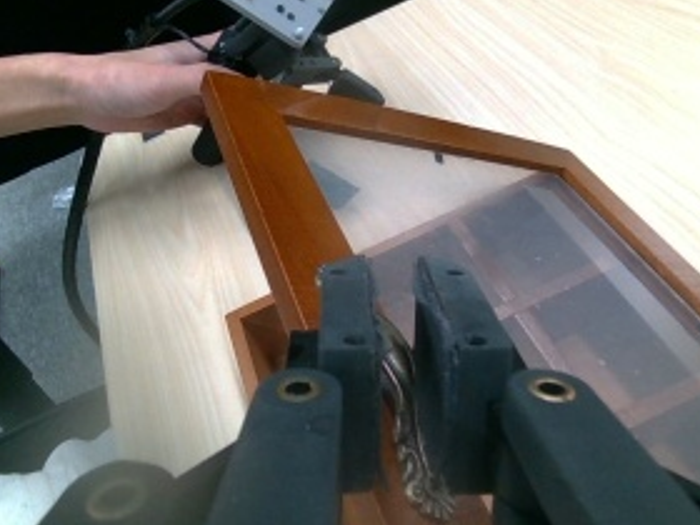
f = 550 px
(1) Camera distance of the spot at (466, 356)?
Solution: 7.7 cm.
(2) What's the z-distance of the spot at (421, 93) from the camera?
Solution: 44.2 cm.
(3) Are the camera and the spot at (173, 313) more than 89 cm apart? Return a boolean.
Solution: False
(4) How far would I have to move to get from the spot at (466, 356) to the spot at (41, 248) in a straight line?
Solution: 168.1 cm.
